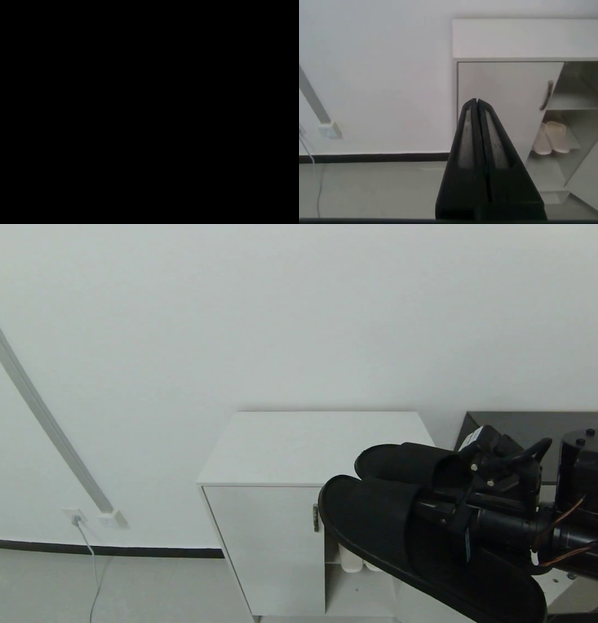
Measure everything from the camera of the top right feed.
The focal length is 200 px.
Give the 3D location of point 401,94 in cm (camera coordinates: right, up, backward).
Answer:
(-17.2, 6.4, -77.7)

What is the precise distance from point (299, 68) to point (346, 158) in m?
0.49

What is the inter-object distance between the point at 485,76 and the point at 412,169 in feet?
2.40

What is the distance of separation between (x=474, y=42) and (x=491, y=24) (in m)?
0.14

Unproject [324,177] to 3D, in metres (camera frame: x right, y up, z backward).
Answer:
(-0.591, -0.314, -1.003)

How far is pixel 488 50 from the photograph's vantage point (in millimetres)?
419

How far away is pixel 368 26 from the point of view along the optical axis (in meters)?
0.62

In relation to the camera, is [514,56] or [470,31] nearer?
[514,56]

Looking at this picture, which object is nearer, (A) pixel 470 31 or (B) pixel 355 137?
(A) pixel 470 31

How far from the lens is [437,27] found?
61.9 cm

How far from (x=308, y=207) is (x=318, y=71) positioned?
24.07 inches

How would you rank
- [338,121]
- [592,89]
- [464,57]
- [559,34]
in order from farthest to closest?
1. [338,121]
2. [592,89]
3. [559,34]
4. [464,57]

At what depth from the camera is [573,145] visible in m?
0.71

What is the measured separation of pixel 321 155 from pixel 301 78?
0.45 metres

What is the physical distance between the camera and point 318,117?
83.0cm

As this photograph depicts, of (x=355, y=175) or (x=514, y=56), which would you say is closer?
(x=514, y=56)

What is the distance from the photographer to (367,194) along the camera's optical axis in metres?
0.94

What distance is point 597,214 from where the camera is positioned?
84.9 centimetres

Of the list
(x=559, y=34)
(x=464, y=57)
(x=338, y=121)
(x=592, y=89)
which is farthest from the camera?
(x=338, y=121)

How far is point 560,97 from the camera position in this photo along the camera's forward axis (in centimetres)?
61.8

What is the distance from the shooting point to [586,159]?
0.66 metres

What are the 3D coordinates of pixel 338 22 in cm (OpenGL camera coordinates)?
(-31.8, 26.1, -61.5)

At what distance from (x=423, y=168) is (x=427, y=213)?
0.717 ft
